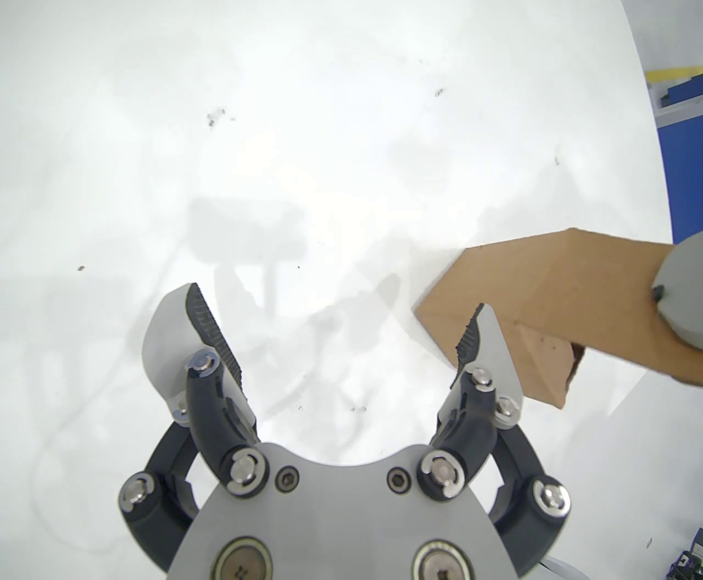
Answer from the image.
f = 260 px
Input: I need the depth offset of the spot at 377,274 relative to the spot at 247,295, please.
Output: 31 mm.
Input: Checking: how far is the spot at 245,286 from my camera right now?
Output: 167 mm.
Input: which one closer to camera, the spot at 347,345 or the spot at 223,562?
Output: The spot at 223,562.
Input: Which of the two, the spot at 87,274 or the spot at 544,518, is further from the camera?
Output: The spot at 87,274.
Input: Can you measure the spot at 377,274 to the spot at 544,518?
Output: 160 mm.
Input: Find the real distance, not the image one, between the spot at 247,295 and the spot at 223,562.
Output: 137 mm.
